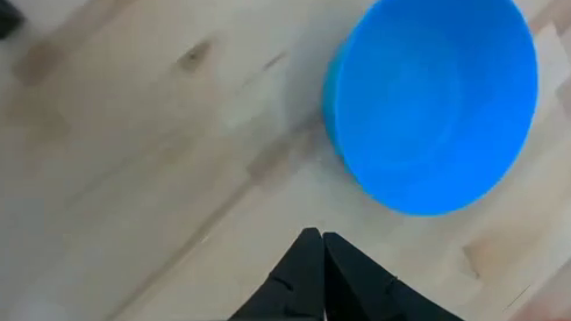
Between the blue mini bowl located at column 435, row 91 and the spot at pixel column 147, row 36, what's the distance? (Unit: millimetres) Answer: ~167 mm
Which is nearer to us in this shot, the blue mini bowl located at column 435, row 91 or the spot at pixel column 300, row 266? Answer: The spot at pixel column 300, row 266 is in front.
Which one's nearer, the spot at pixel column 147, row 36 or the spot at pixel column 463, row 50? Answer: It's the spot at pixel column 147, row 36.
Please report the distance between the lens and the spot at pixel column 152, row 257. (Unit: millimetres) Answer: It's 205 mm away.
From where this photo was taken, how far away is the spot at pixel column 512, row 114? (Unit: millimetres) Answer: 209 mm, roughly.
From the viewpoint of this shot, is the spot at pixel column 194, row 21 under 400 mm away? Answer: yep
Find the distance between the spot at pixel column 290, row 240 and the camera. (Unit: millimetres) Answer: It's roughly 227 mm from the lens.
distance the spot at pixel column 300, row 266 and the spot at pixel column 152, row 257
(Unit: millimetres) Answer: Somewhere around 151 mm.
